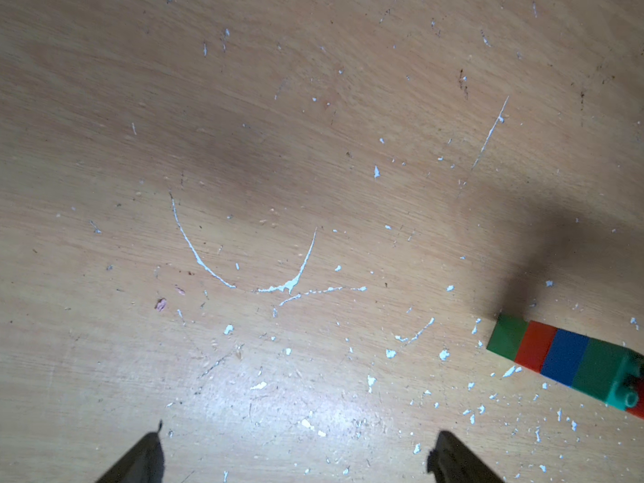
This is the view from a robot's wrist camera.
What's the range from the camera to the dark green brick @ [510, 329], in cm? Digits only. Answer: 25.4
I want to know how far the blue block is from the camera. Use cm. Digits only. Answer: 19.7
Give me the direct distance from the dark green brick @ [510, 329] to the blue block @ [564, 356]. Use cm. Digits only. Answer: 5.7
